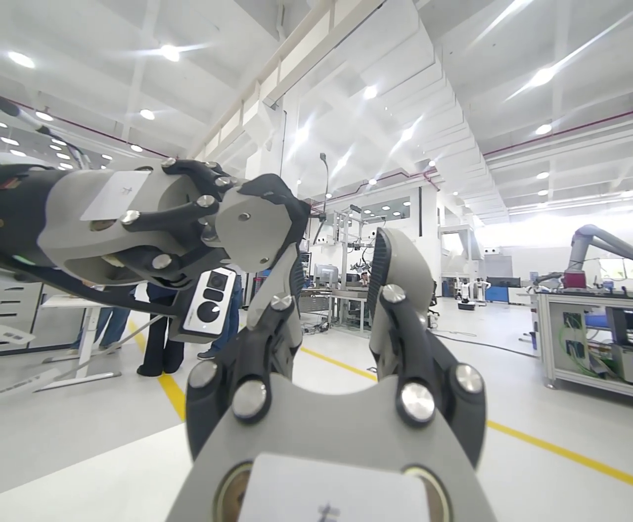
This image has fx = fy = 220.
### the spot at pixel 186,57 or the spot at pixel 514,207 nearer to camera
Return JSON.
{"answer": "spot at pixel 186,57"}

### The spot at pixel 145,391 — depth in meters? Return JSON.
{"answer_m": 1.77}

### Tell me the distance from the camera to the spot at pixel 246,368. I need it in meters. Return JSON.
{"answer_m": 0.07}

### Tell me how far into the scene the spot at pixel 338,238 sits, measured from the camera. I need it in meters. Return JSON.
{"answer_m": 4.60}

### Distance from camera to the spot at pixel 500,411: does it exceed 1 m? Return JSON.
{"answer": true}

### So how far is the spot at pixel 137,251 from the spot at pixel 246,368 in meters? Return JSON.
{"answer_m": 0.09}

